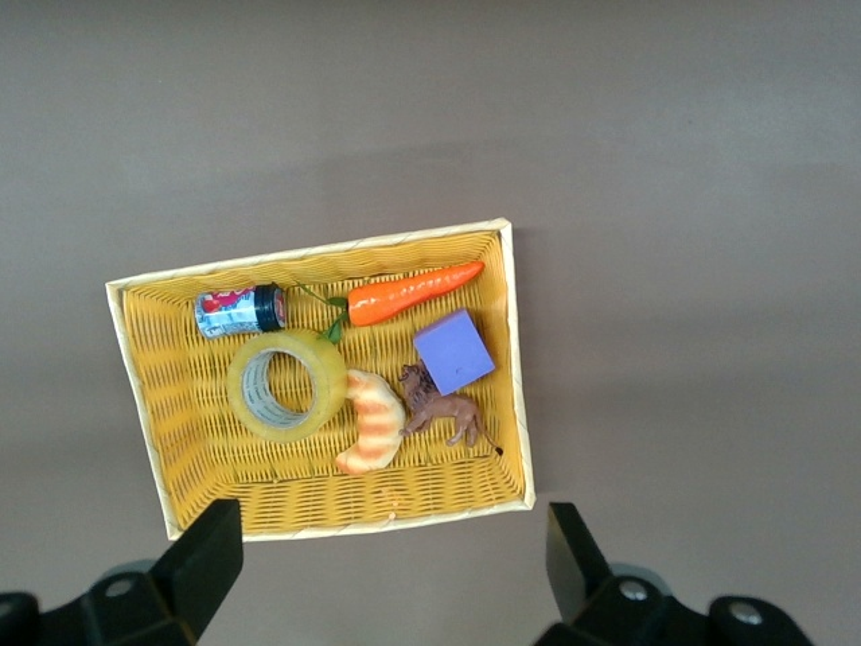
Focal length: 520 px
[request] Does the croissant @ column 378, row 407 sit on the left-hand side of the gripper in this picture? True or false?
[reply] True.
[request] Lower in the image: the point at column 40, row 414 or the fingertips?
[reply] The fingertips.
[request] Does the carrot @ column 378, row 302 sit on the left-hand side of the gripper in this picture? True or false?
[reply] True.
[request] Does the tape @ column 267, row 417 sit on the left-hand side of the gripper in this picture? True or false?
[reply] True.
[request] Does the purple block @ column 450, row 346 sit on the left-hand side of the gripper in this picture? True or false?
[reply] False.
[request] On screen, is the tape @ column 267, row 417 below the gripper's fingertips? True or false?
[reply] False.
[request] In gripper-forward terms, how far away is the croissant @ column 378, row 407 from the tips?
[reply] 36.6 cm.
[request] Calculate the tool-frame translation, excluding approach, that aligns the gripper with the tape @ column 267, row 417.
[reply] 15.4 cm to the left, 7.6 cm down.
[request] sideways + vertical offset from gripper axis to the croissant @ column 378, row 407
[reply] 4.2 cm to the left, 6.7 cm down.
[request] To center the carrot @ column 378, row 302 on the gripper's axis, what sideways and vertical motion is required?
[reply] 4.0 cm to the left, 4.1 cm up.
